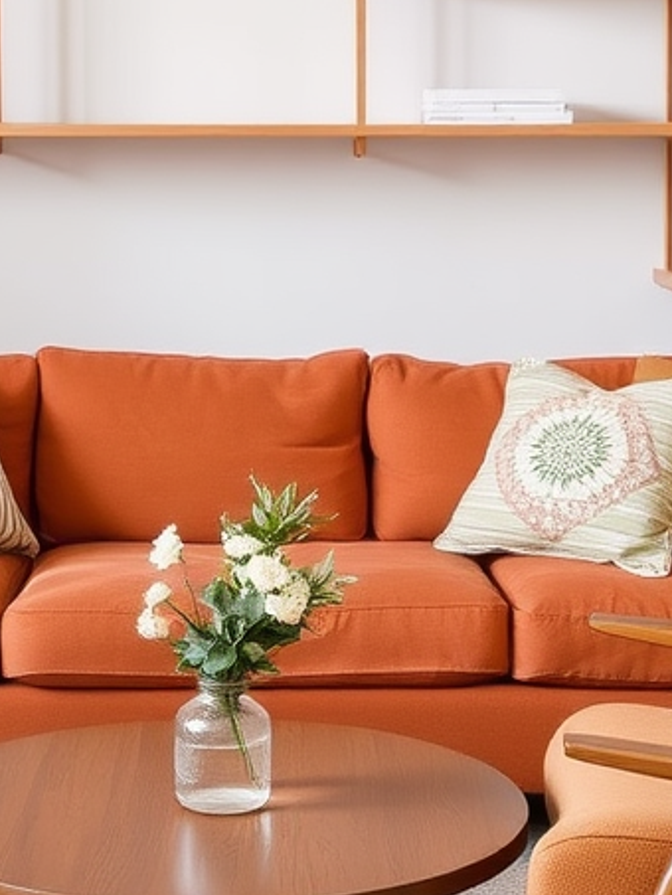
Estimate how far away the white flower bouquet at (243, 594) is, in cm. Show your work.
Opposite edges: (136, 627), (314, 523)
Physical span ≈ 27.4 cm
Span in the image = √((314 − 136)² + (627 − 523)²) = 206 px
Focal length ≈ 2160 px
Distance = focal length × physical span / span in the image = 2160 × 27.4 / 206 = 287.3 cm
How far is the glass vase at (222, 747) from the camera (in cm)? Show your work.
Opposite edges: (222, 685), (222, 814)
Physical span ≈ 17.5 cm
Span in the image = 814 − 685 = 129 px
Distance = focal length × physical span / span in the image = 2160 × 17.5 / 129 = 293.0 cm
